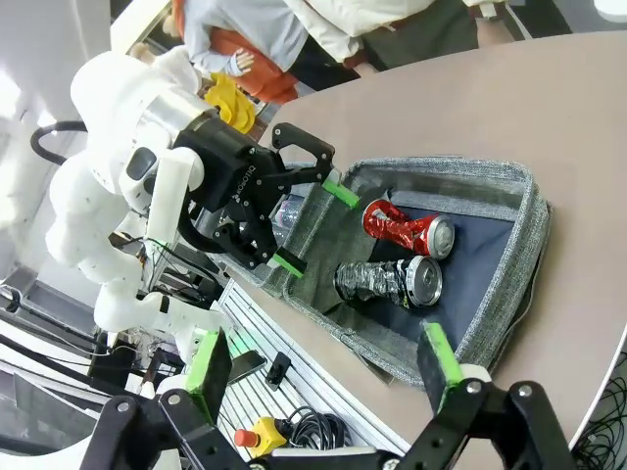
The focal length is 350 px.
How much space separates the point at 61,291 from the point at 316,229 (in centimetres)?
580.1

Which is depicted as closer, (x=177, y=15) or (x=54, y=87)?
(x=177, y=15)

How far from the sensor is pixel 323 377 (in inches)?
26.22

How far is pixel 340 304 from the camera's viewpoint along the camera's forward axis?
1.628ft

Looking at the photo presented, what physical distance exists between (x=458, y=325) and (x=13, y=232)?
16.690 ft

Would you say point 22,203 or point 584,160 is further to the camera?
point 22,203

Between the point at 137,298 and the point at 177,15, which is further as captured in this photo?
the point at 177,15

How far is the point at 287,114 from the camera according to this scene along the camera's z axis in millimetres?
1138

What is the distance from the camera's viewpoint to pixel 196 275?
2.473 m

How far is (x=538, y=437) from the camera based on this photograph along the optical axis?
0.224 ft

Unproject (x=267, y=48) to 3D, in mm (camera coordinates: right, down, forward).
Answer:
(-170, -711, 1172)

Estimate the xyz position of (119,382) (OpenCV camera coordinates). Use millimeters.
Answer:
(-1669, 1201, 2571)

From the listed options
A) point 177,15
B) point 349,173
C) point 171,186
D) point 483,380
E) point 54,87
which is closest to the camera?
point 483,380

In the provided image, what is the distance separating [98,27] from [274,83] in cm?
335.0

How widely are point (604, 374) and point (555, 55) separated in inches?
16.84

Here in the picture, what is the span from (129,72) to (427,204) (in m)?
0.393

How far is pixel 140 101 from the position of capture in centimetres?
30.8

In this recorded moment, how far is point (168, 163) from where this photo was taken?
0.795 feet

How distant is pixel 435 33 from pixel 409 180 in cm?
42.5

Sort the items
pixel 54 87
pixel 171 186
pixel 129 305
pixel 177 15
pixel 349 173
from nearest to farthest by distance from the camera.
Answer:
1. pixel 171 186
2. pixel 349 173
3. pixel 129 305
4. pixel 177 15
5. pixel 54 87

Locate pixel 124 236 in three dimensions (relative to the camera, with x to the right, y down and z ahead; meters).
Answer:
(-1.343, -0.039, 2.290)

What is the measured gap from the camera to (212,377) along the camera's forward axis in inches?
4.53

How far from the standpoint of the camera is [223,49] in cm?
121.1
